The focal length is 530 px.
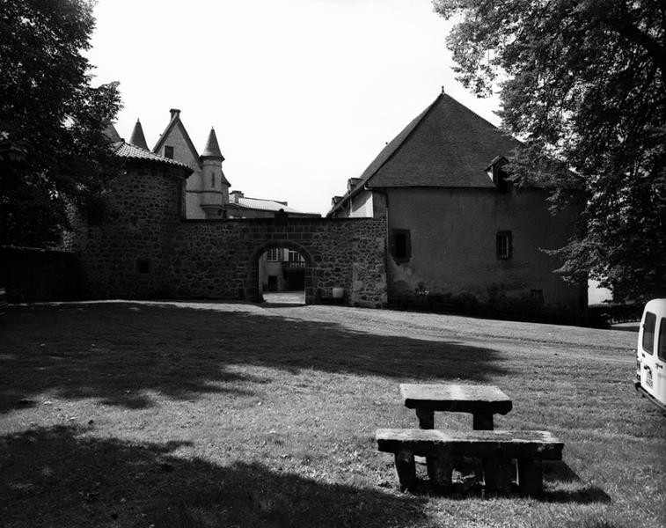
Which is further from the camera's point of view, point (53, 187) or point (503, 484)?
point (53, 187)

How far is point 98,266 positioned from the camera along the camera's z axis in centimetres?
2442

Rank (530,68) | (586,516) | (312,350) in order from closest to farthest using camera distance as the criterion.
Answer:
(586,516) < (312,350) < (530,68)

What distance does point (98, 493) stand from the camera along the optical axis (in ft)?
12.9

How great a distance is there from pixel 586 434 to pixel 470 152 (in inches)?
915

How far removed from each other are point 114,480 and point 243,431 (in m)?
1.48

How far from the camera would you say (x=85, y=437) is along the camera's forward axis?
5.12 meters

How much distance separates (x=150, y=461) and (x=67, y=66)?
16.0 metres

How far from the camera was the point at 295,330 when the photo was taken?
14.1 meters

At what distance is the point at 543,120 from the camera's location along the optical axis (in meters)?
16.4

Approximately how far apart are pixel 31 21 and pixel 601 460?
19.3 m

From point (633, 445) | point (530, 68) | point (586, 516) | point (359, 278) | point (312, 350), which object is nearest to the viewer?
point (586, 516)

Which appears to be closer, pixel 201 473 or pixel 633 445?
pixel 201 473

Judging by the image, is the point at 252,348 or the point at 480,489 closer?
the point at 480,489

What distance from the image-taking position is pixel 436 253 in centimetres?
2583

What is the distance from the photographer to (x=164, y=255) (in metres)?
24.9

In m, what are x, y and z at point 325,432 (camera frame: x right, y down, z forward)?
(-0.08, 1.75, 5.48)

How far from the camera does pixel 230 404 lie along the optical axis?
6469 mm

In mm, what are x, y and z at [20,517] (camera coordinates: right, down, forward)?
(-2138, 1731, 3617)

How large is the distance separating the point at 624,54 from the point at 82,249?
22677 millimetres

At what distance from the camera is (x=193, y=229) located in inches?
986

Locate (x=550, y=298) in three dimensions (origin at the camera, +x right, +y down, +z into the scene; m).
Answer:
(11.06, 1.77, 26.89)

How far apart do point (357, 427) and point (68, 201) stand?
1791 centimetres
